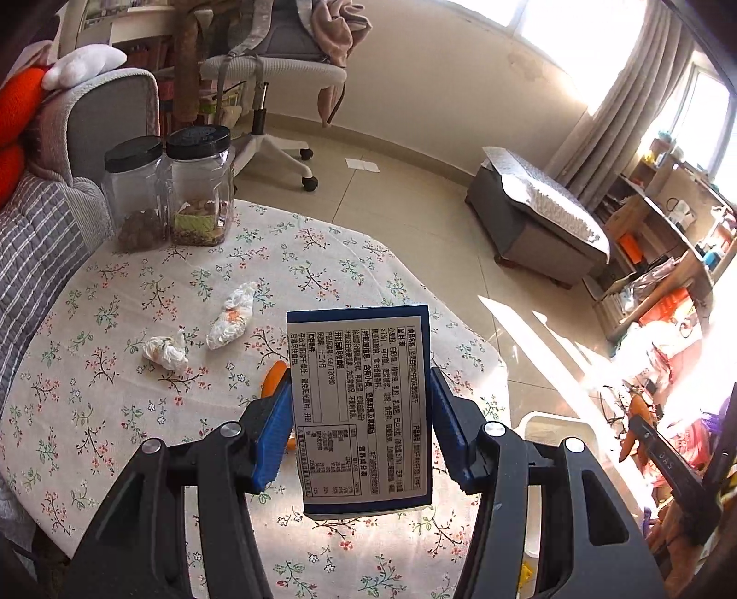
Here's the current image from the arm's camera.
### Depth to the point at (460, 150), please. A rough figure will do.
approximately 147cm

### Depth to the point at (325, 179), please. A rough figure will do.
approximately 113cm

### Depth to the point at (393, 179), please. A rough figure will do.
approximately 133cm

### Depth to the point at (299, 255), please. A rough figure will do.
approximately 41cm

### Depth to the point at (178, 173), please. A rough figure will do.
approximately 29cm

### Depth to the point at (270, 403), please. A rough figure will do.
approximately 9cm

